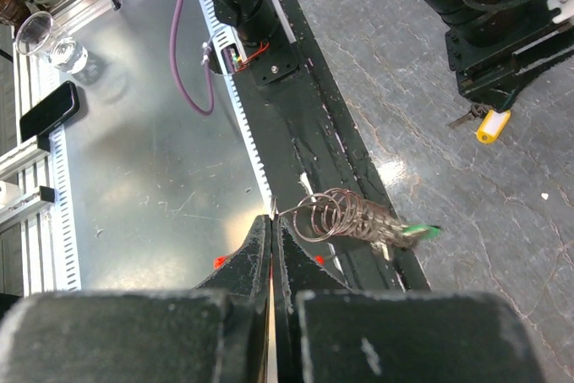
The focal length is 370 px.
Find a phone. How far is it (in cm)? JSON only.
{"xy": [57, 107], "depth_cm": 69.4}
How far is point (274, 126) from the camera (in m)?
0.529
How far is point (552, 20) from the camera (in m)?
0.282
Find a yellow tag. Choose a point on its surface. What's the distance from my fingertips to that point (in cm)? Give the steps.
Where the fingertips would meet: pixel (271, 224), depth ≈ 14.9 cm
Yellow tag: pixel (495, 120), depth ≈ 39.8 cm
Forward = object depth - fingertip depth = 39.8 - 14.9 = 24.9 cm
Right of the fingertips ≈ 24.3 cm
Down from the fingertips ≈ -8.4 cm
Total distance = √(forward² + right² + down²) = √(24.9² + 24.3² + (-8.4)²) = 35.8 cm
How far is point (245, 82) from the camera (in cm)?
56.7
